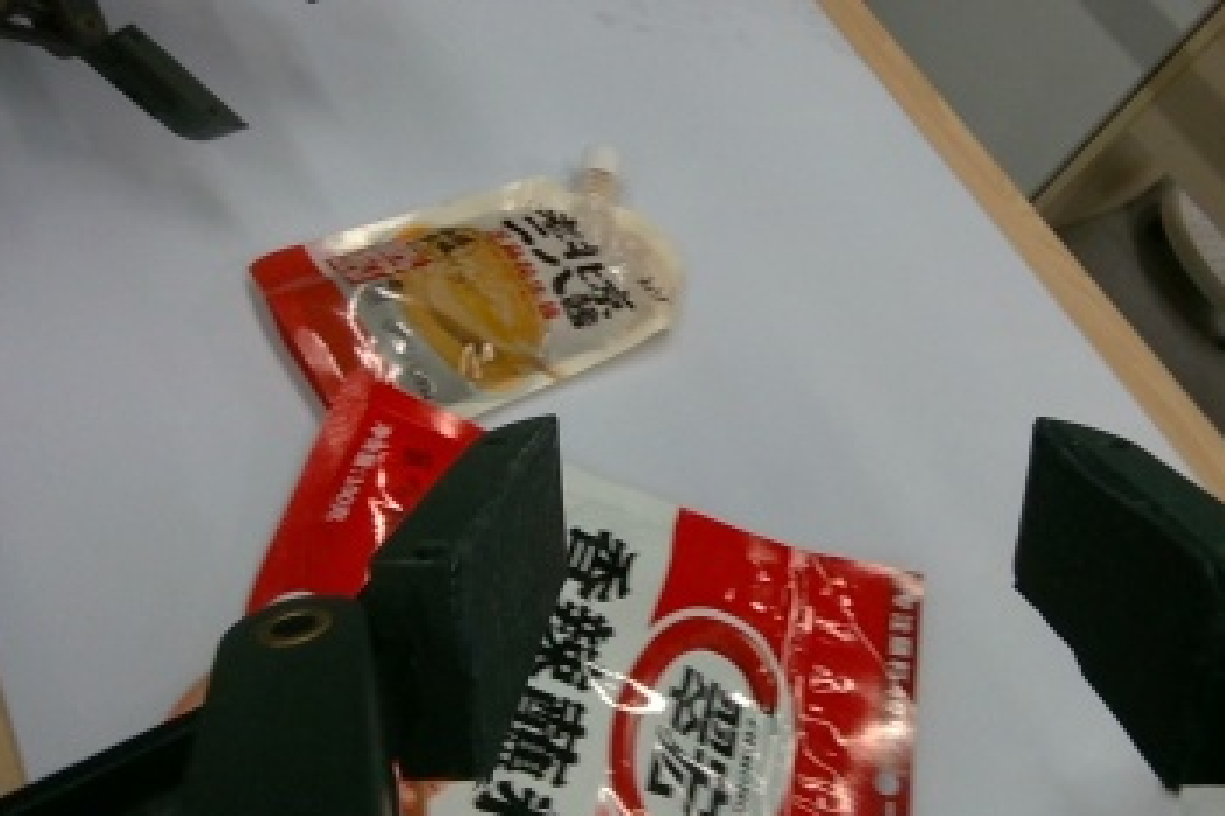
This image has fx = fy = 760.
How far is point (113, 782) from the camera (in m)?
0.06
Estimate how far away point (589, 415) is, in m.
0.30
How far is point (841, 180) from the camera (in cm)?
44.1
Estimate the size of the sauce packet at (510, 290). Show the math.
Physical size: about 16.2 cm
Edge pixels: (297, 358), (667, 241)
Size in the image = sqrt((667 - 297)^2 + (358 - 241)^2) = 388 px
